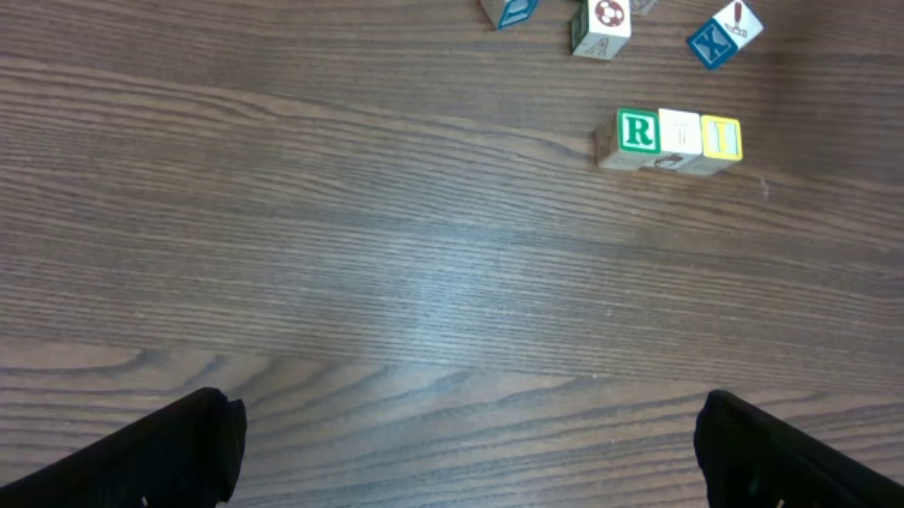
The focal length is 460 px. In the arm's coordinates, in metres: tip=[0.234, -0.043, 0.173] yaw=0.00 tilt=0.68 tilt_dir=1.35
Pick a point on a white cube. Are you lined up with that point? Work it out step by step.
White cube: at (601, 21)
Where the gripper would land if lowered straight down: (395, 372)
Gap right in the image ≈ 0.125 m
Gap up in the image ≈ 0.231 m
Image right, in the arm's axes = (cos(yaw), sin(yaw)) = (cos(0.00), sin(0.00)) = (1.000, 0.000)
Image up, in the arm's axes = (-sin(yaw), cos(yaw)) = (0.000, 1.000)
Move = gap right * image right + gap up * image up = 0.125 * (1.000, 0.000) + 0.231 * (0.000, 1.000) = (0.125, 0.231) m
Goal = tip + move = (0.234, -0.043) + (0.125, 0.231) = (0.359, 0.188) m
Distance to move = sqrt(0.125^2 + 0.231^2) = 0.263 m
Lined up (within 0.02 m)? 0.263 >= 0.02, so no
